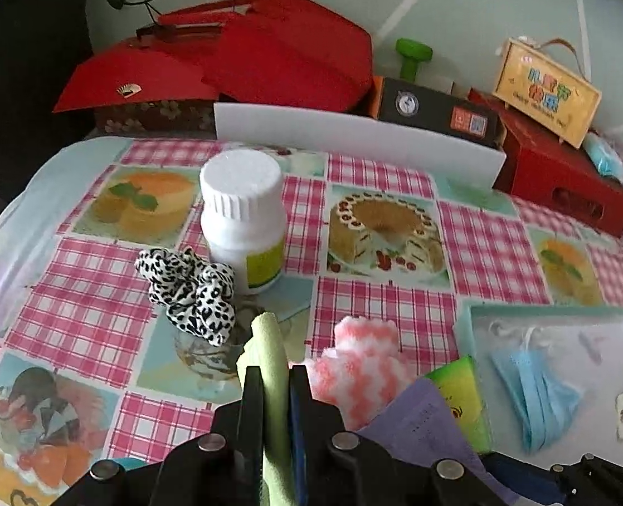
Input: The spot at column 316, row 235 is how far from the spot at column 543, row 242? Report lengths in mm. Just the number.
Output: 278
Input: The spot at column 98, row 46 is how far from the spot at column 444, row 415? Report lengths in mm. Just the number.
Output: 890
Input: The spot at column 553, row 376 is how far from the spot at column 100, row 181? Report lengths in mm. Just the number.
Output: 475
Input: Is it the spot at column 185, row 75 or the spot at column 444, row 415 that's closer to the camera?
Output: spot at column 444, row 415
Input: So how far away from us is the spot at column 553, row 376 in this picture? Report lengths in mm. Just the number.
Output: 207
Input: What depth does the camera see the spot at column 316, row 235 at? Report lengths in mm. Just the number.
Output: 307
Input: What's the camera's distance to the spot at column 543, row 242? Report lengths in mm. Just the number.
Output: 344
